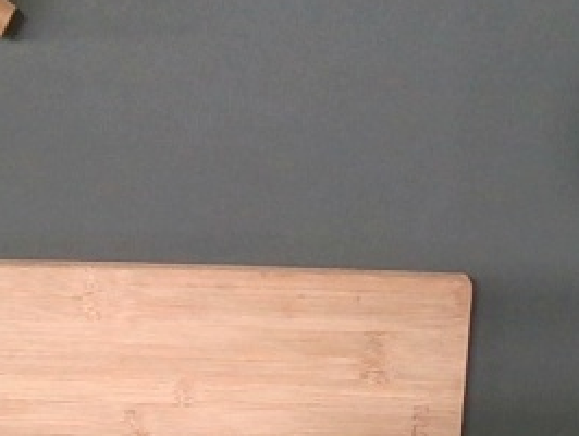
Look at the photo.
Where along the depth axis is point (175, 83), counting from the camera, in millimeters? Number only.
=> 518
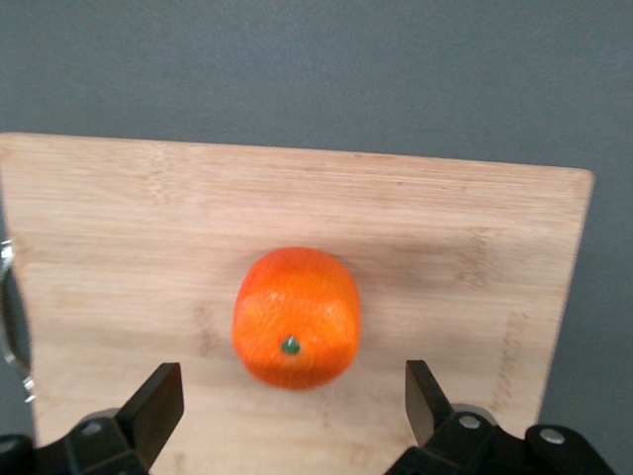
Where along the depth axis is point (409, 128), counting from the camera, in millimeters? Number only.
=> 214
